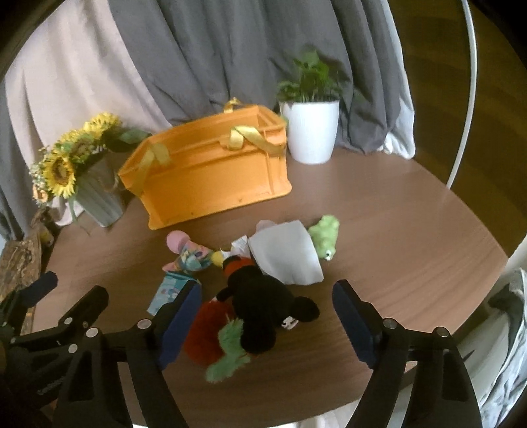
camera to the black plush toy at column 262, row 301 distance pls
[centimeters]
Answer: Roughly 19.0 centimeters from the viewpoint.
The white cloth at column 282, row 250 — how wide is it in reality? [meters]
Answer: About 0.069 meters, judging by the image.
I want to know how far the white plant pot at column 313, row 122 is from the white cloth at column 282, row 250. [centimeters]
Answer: Best guess: 29.6 centimeters.
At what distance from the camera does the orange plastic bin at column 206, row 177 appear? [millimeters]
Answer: 319 millimeters.
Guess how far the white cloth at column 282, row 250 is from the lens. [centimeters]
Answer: Around 22.5 centimeters.
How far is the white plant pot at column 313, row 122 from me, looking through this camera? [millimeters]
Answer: Estimated at 375 millimeters.
